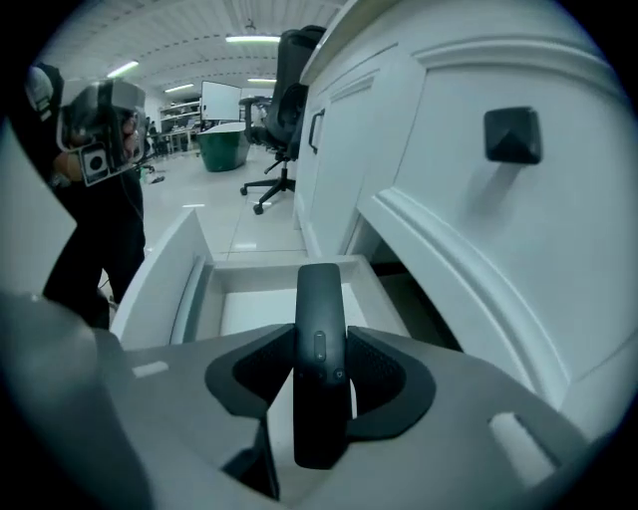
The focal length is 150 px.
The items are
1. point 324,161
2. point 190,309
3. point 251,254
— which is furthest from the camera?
point 251,254

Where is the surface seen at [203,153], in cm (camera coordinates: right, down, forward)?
(-161.5, -137.2, 154.9)

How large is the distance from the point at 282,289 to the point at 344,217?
154 millimetres

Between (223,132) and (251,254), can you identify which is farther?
(223,132)

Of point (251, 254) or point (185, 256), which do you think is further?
point (251, 254)

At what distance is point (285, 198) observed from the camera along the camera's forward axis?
1230 mm

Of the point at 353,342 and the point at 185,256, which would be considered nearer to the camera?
the point at 353,342

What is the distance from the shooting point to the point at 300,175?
63.8 cm

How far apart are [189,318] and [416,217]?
0.706 ft

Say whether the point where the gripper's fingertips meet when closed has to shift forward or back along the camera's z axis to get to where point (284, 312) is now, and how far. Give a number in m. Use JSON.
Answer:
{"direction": "forward", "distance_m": 0.098}

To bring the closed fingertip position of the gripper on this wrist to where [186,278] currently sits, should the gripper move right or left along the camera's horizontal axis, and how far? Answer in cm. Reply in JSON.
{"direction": "left", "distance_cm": 13.4}

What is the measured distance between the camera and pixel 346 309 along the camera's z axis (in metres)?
0.228

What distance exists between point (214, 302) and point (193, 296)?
50 mm

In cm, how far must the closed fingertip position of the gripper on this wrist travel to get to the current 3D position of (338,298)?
2.8

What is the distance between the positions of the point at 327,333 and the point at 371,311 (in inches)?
5.09

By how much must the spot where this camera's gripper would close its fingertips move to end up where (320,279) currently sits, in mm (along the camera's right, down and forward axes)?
(7, -32, 6)

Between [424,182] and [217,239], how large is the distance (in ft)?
3.117

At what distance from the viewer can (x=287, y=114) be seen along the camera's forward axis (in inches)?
25.36

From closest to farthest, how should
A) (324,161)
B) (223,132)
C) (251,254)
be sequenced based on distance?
1. (324,161)
2. (251,254)
3. (223,132)

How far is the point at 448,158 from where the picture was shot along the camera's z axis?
0.070 meters

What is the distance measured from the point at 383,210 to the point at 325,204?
214 mm

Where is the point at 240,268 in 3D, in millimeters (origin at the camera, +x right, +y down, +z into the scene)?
(-104, 21, 183)

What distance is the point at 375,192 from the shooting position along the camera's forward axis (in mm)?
153

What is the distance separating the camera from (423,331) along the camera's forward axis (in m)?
0.314

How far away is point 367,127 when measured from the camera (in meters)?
0.149

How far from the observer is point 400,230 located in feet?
0.398

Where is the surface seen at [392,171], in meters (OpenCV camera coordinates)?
(0.068, -0.076, 0.123)
